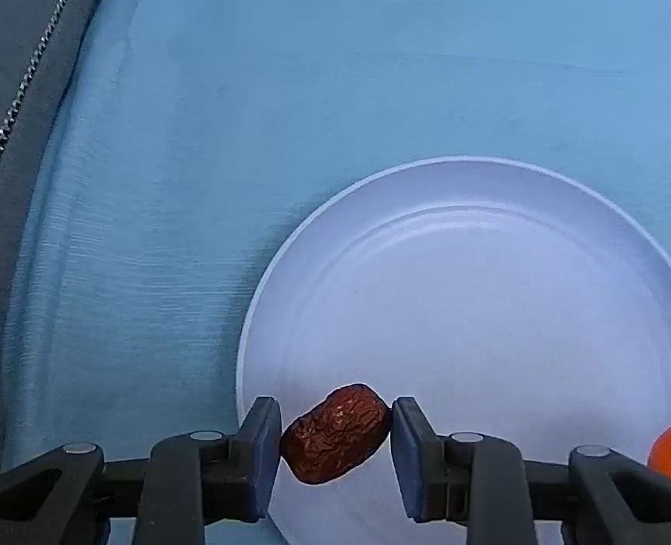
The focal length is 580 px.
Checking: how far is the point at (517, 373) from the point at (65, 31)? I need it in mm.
314 millimetres

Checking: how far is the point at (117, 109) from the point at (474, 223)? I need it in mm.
198 millimetres

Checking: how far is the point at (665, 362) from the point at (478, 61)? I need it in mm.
202 millimetres

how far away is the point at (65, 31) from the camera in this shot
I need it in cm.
30 centimetres

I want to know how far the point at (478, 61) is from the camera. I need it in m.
0.32 metres

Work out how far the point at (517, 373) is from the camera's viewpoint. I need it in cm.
23 centimetres

